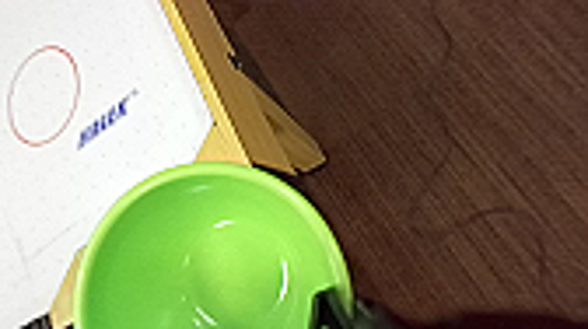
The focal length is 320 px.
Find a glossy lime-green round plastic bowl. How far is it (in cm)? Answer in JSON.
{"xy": [211, 257], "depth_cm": 19.5}
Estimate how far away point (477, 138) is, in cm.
90.5
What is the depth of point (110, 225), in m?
0.168
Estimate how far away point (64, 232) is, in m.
0.338
